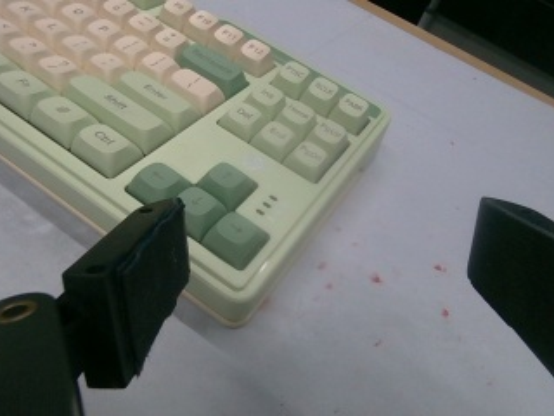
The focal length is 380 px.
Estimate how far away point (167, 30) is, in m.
0.206
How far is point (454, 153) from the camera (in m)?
0.278
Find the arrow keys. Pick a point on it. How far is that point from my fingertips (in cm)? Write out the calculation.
Where the fingertips would meet: pixel (328, 230), depth ≈ 11.2 cm
Arrow keys: pixel (201, 203), depth ≈ 14.5 cm
Ahead = object depth − fingertip depth = 14.5 − 11.2 = 3.3 cm
Right of the fingertips ≈ -4.6 cm
Down from the fingertips ≈ -0.8 cm
Total distance = √(ahead² + right² + down²) = √(3.3² + (-4.6)² + (-0.8)²) = 5.7 cm
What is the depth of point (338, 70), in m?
0.309
